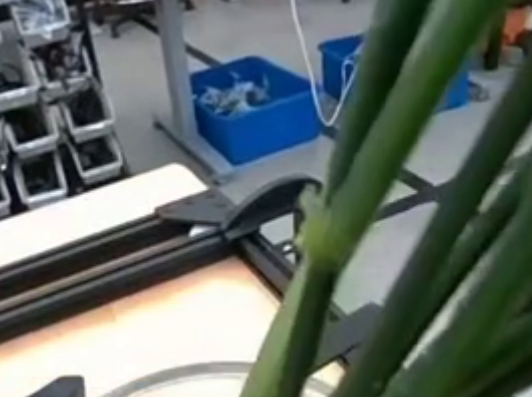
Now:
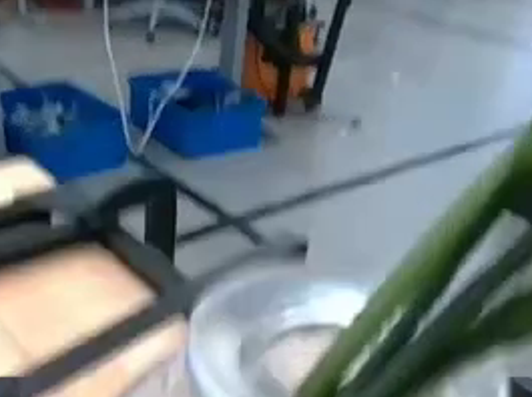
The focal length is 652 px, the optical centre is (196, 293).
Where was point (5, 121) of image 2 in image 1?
[195, 105]
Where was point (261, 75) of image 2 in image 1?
hidden
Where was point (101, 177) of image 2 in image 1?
[291, 152]
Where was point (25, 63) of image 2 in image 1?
[221, 40]
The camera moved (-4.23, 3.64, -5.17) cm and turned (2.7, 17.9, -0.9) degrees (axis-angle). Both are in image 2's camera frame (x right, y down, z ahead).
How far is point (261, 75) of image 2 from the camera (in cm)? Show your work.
Same point in image 1: hidden, so can't triangulate
Estimated depth ≈ 316.9 cm
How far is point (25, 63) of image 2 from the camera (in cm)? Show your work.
Same point in image 1: (221, 40)
Lens distortion: small
Corrected for the turn = (221, 40) rotated by (-2.7, -17.9, 0.9) degrees = (18, 65)
Parallax in x = 18 − 25 = -7 px, too small to triangulate
Estimated depth ≈ 350.9 cm
